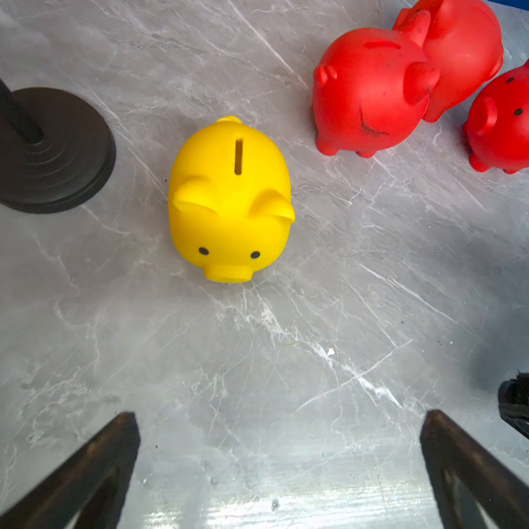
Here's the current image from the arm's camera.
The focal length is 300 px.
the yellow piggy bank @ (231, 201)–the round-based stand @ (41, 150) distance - 19.0 centimeters.
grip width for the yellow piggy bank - 8.7 centimeters.
